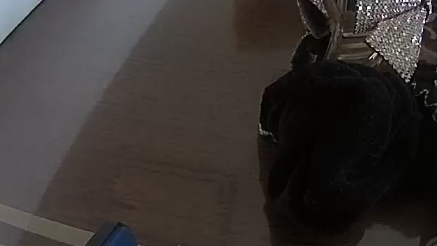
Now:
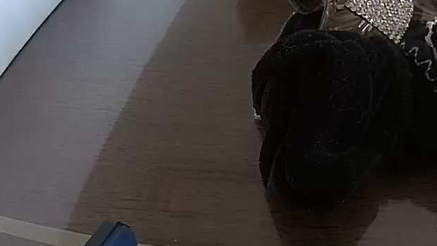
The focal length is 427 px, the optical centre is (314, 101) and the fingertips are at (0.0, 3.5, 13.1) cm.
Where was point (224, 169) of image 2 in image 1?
[228, 180]
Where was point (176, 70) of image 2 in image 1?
[181, 73]
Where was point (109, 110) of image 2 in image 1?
[111, 103]
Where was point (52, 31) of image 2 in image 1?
[50, 11]
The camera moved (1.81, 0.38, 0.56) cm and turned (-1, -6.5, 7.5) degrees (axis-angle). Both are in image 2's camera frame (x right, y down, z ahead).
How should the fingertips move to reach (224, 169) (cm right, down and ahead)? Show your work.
In image 1: (228, 180)
Lens distortion: small
Without the rotation = (228, 180) rotated by (1, 6.5, -7.5) degrees = (288, 178)
Disparity in x = 288 − 224 = 64 px
Pixels from centre = 288 − 314 = -26 px
Depth = (focal length × move right − pixels from centre × move ahead) ÷ disparity = (427 × 1.81 − (-26) × 0.56) ÷ 64 = (772.87 − (-14.56)) ÷ 64 = 787.43 ÷ 64 = 12.3 cm
Right of the camera = (x − centre x) × depth ÷ focal length = (224 − 314) × 12.3 ÷ 427 = -2.6 cm
Down from the camera = (y − centre y) × depth ÷ focal length = (169 − 101) × 12.3 ÷ 427 = 2.0 cm
From the fingertips = (right, down, depth) − fingertips = (-2.6, 2.0, 12.3) − (0.0, 3.5, 13.1) = (-2.6, -1.5, -0.8) cm
If I closed now, would that point be between the fingertips? maybe
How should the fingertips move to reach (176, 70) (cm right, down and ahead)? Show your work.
In image 1: (181, 73)
Lens distortion: small
Without the rotation = (181, 73) rotated by (1, 6.5, -7.5) degrees = (229, 80)
Disparity in x = 229 − 176 = 53 px
Pixels from centre = 229 − 314 = -85 px
Depth = (focal length × move right − pixels from centre × move ahead) ÷ disparity = (427 × 1.81 − (-85) × 0.56) ÷ 53 = (772.87 − (-47.6)) ÷ 53 = 820.47 ÷ 53 = 15.5 cm
Right of the camera ≈ -5.2 cm
Down from the camera ≈ -1.1 cm
From the fingertips = (right, down, depth) − fingertips = (-5.2, -1.1, 15.5) − (0.0, 3.5, 13.1) = (-5.2, -4.6, 2.4) cm
If I closed now, would that point be between the fingertips? no
